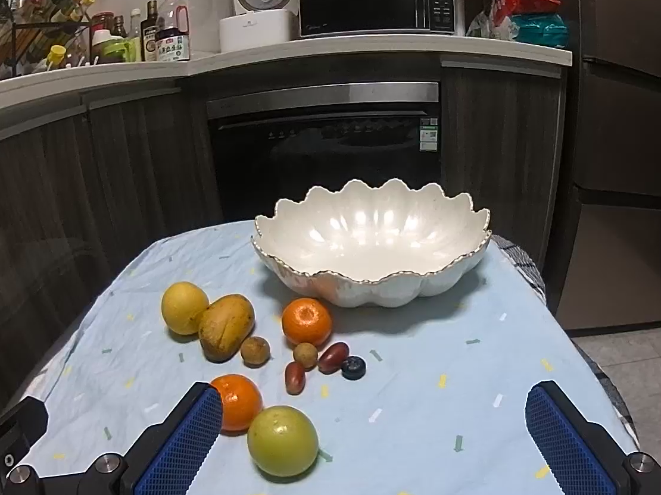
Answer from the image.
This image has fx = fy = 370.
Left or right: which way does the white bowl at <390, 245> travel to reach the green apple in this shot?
left
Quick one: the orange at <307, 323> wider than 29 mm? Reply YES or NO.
YES
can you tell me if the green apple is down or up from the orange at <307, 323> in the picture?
down
